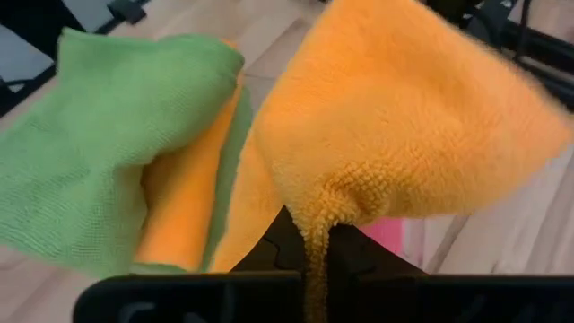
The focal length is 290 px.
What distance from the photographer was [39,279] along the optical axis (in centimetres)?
26.6

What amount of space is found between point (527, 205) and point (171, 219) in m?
0.323

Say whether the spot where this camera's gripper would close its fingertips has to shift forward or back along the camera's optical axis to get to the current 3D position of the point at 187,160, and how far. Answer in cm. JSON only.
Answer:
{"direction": "forward", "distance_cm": 7.9}

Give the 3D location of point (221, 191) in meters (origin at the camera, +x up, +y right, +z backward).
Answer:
(-0.020, -0.044, -0.204)

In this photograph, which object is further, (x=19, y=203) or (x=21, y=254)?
(x=21, y=254)

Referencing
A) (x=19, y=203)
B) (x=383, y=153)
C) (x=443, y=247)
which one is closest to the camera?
(x=383, y=153)

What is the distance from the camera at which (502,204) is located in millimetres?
281

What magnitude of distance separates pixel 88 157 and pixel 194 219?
2.80 inches

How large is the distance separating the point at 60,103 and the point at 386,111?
0.204 meters

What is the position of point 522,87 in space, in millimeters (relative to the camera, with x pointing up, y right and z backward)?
(25, 79, -95)

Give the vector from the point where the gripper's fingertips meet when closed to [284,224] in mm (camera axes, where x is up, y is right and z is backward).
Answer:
(1, -11, 25)

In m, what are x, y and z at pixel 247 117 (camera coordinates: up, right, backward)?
(0.036, -0.029, -0.229)

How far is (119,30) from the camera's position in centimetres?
39.5

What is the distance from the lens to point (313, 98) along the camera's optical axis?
102 millimetres

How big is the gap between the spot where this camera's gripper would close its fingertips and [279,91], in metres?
0.048

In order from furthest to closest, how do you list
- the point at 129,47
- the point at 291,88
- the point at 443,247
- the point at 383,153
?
the point at 443,247 → the point at 129,47 → the point at 291,88 → the point at 383,153

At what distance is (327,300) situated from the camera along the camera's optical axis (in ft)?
0.265

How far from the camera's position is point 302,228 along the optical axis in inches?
3.21

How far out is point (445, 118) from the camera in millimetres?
88

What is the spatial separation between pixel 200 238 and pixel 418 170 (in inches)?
5.76

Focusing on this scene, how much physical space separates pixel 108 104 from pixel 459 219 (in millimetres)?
305

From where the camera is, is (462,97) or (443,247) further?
(443,247)

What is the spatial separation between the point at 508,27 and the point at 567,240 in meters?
0.247

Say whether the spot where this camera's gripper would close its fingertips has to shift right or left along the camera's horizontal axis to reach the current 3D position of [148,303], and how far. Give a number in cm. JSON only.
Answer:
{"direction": "left", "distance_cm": 2.7}

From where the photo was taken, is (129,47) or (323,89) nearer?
(323,89)

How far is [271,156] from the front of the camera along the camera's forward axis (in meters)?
0.104

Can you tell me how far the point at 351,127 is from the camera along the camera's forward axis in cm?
9.0
